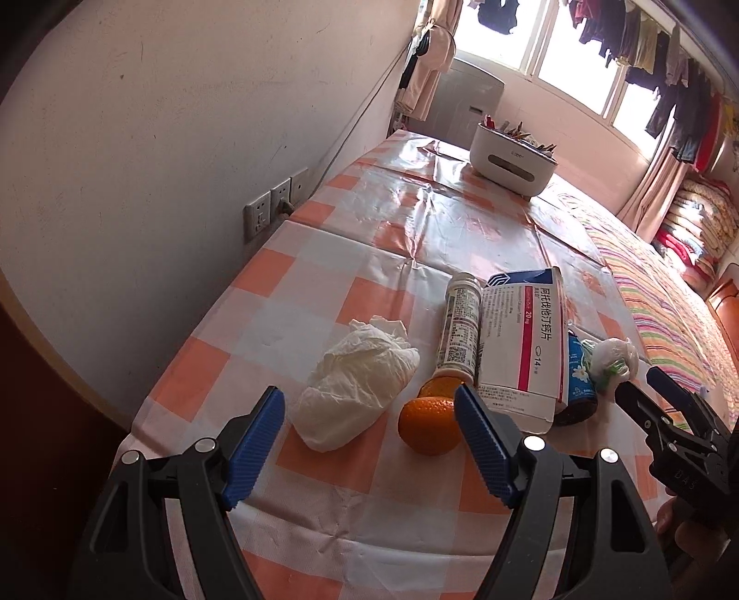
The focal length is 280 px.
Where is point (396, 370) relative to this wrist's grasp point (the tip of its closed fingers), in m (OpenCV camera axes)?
(0.015, -0.003, 0.023)

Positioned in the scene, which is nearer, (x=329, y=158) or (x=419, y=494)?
(x=419, y=494)

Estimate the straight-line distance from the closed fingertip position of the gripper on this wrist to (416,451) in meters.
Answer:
0.054

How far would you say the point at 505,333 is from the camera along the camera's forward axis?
0.193 meters

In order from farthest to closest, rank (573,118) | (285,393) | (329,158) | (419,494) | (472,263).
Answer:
(573,118), (329,158), (472,263), (285,393), (419,494)

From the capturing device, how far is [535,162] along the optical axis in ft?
1.547

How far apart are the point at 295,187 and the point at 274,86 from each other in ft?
0.939

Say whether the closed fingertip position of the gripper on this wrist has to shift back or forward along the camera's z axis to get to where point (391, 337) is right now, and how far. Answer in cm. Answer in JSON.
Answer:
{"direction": "forward", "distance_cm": 6.8}

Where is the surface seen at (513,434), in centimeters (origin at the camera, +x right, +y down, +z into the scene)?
(4.7, 4.0, 7.9)

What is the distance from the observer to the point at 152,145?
221 mm

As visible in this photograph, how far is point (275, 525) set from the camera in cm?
11.2

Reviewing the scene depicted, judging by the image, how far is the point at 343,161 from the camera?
0.867m

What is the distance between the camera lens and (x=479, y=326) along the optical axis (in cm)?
21.2

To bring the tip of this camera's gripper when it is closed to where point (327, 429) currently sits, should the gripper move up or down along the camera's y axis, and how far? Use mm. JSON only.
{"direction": "down", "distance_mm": 26}

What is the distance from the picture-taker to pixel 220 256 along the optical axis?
468mm

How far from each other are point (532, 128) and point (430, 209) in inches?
91.87

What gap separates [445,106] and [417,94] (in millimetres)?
473

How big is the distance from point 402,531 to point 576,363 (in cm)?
17.8

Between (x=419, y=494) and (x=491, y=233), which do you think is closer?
(x=419, y=494)

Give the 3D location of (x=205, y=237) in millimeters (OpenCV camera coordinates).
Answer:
(-275, -129, 407)

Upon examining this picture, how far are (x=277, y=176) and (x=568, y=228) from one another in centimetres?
66.4

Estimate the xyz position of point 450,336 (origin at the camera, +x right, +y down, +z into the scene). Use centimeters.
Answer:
(5.7, 1.6, 19.4)

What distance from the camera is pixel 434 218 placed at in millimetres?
359

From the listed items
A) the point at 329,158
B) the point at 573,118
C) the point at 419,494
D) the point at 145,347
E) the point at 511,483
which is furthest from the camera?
the point at 573,118

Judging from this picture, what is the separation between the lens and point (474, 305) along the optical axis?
0.217 m

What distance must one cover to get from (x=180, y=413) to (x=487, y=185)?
2.077 ft

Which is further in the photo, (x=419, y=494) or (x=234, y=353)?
(x=234, y=353)
